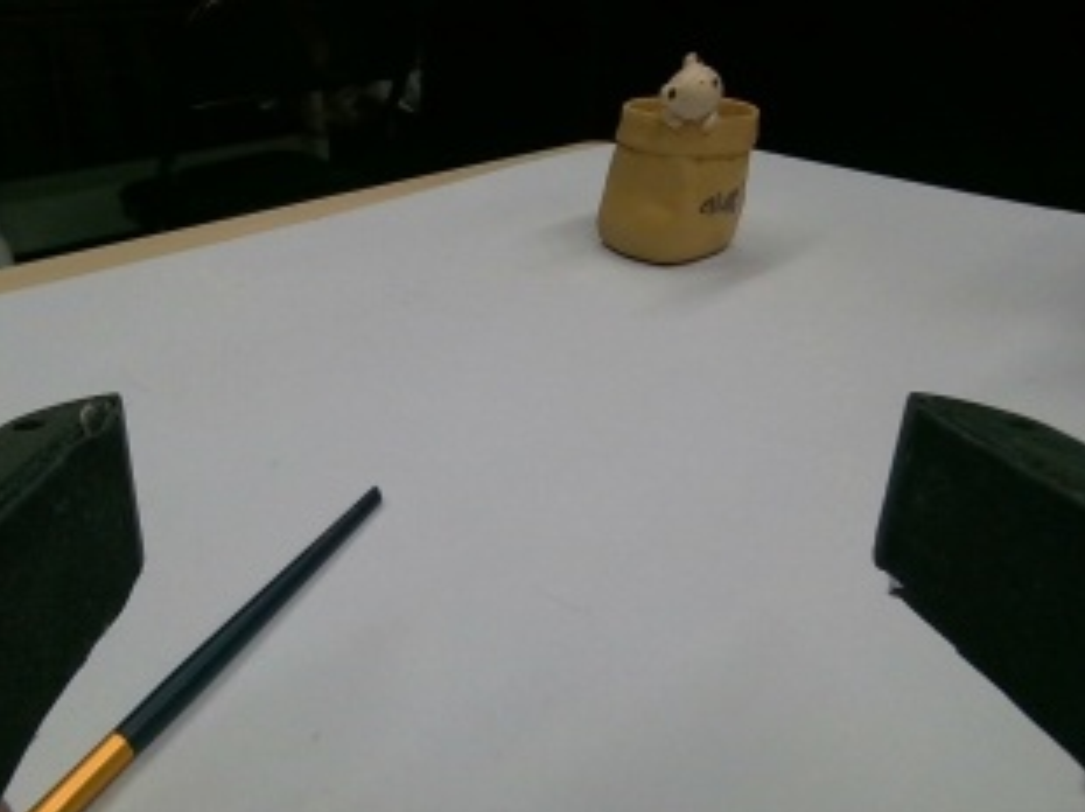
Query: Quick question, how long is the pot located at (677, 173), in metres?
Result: 0.10 m
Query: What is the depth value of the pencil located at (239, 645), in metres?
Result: 0.20 m
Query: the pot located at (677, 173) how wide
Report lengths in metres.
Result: 0.07 m
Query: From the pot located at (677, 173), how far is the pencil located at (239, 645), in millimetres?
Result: 327 mm
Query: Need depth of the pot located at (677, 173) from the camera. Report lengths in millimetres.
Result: 400 mm
